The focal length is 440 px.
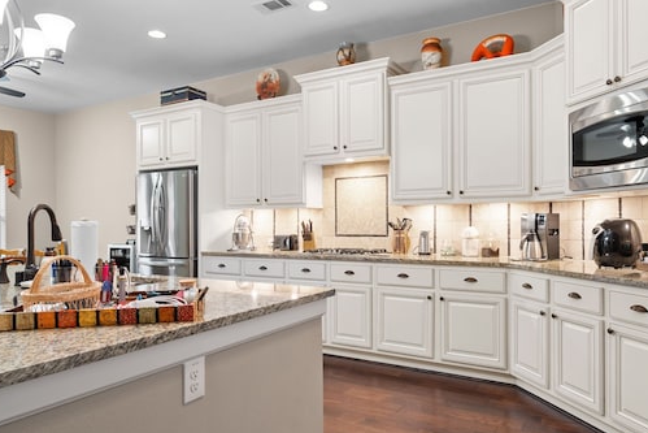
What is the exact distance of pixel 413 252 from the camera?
395 cm

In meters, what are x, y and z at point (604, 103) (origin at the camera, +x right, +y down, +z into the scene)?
(1.64, -0.66, 2.47)

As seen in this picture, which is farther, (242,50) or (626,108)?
(242,50)

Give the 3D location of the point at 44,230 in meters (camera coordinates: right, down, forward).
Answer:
(-4.07, 0.22, 6.76)

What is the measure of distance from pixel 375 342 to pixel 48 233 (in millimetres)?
5519

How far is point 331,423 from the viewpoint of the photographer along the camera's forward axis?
258 cm

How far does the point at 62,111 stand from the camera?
6.97 meters

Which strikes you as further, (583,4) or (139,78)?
(139,78)

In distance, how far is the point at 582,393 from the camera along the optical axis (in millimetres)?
2373

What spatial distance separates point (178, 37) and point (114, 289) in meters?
3.39

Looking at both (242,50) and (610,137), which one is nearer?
(610,137)

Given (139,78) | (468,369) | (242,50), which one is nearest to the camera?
(468,369)

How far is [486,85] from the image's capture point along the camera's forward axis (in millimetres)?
3374

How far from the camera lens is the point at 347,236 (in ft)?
14.5

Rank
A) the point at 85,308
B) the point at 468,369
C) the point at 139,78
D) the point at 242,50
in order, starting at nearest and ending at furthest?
1. the point at 85,308
2. the point at 468,369
3. the point at 242,50
4. the point at 139,78

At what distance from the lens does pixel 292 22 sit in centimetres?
387

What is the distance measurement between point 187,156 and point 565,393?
13.4 ft

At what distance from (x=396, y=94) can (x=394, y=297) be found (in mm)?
1722

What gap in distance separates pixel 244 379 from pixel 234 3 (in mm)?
3028

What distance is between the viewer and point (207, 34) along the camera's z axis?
13.6 ft

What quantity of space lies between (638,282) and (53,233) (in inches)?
103

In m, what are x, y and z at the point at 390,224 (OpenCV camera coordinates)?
(0.61, 0.07, 3.97)

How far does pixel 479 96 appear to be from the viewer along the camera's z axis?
340cm
